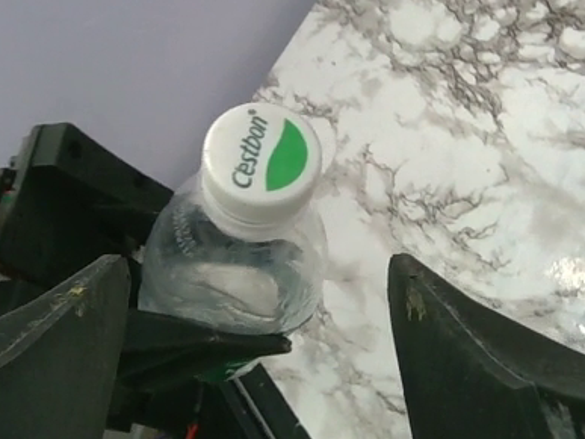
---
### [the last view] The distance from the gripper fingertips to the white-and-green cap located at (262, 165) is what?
1.1 inches

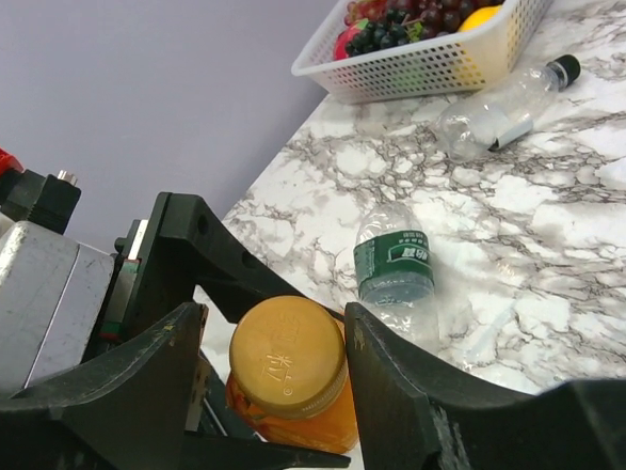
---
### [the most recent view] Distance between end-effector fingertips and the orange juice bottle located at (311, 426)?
2.0 inches

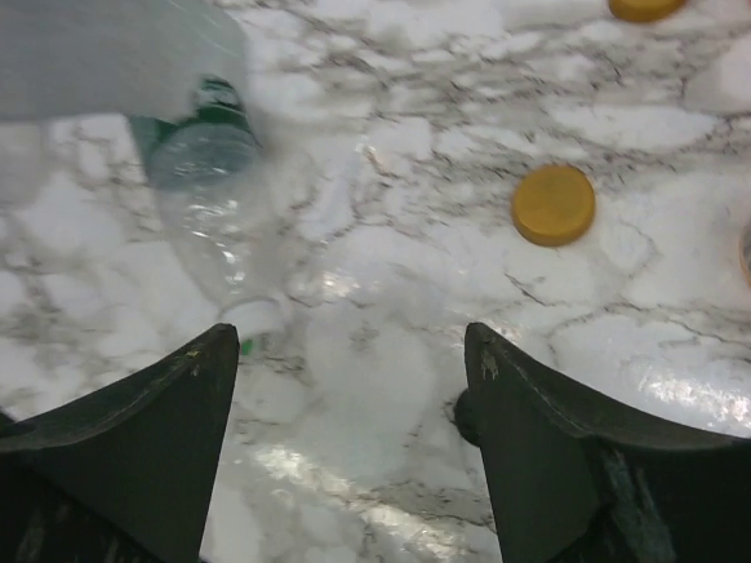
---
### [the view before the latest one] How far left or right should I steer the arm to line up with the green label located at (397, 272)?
4.3 inches right

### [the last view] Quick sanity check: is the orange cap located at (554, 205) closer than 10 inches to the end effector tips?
yes

